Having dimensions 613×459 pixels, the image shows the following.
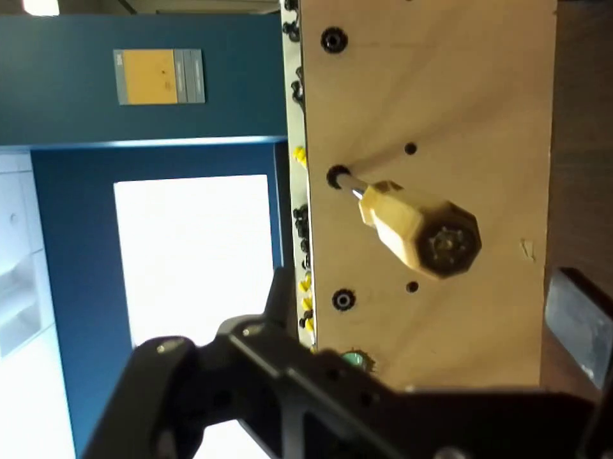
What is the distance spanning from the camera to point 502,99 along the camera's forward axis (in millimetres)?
538

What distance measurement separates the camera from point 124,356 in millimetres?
4379

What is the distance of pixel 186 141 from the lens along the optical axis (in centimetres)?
241.5

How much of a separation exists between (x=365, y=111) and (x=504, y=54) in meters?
0.175

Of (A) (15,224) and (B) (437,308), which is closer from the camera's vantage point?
(B) (437,308)

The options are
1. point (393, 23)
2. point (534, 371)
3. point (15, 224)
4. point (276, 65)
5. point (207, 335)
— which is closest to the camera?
point (393, 23)

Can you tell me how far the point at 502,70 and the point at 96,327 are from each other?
4.486 meters

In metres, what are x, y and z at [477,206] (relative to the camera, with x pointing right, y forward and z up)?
(0.209, 0.560, 0.028)

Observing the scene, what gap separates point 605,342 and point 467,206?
1.491 feet

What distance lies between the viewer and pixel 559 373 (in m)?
1.602

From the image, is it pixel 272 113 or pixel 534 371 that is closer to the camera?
pixel 534 371

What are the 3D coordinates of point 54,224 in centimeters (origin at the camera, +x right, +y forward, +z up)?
(-216.6, 417.8, 4.1)

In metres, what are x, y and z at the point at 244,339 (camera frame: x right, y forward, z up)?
(-0.015, 0.112, -0.026)

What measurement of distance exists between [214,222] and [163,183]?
542 mm

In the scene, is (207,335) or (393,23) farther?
(207,335)

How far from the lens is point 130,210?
13.637 ft

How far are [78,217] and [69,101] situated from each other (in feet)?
7.224

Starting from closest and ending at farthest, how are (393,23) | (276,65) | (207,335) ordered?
(393,23), (276,65), (207,335)

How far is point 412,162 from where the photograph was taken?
1.784ft

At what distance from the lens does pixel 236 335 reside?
0.114m

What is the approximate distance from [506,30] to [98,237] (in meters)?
4.213

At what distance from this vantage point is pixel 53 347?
4162 mm

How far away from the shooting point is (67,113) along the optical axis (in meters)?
2.221
